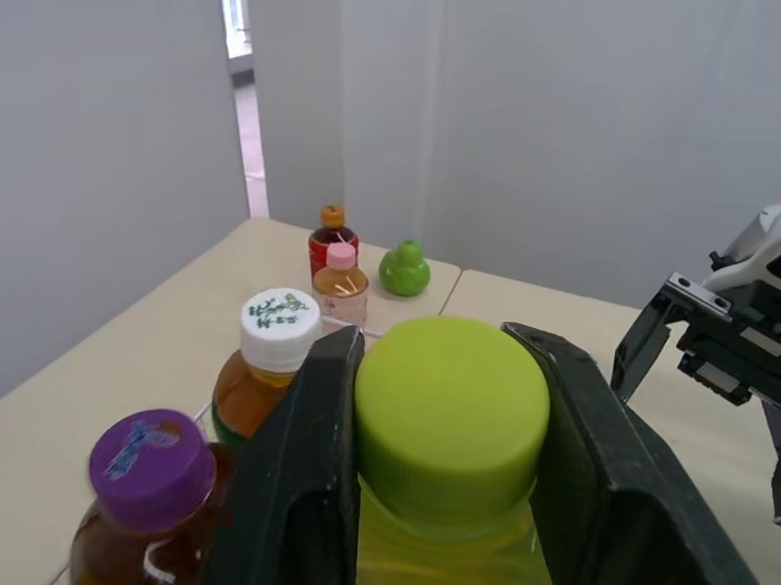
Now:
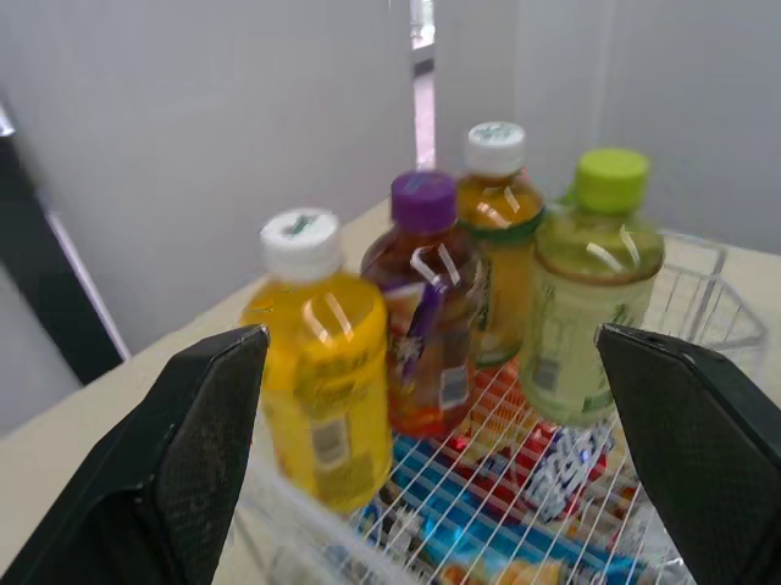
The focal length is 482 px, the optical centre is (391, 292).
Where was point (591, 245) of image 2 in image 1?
hidden
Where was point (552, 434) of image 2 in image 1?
out of view
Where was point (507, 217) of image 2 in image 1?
hidden
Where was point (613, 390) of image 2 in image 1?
on the gripper
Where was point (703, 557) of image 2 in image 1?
on the gripper
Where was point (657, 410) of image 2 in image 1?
on the gripper
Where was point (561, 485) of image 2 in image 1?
out of view
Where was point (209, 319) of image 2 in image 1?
out of view
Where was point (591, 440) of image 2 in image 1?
out of view
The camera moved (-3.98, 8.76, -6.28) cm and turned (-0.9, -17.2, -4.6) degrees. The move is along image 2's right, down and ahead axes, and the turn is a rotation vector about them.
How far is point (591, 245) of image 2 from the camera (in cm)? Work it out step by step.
Match in image 1: hidden, so can't triangulate
Estimated depth ~ 22.7 cm
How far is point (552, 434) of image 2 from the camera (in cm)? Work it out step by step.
Match in image 1: out of view, so can't triangulate
Estimated depth ~ 33.0 cm
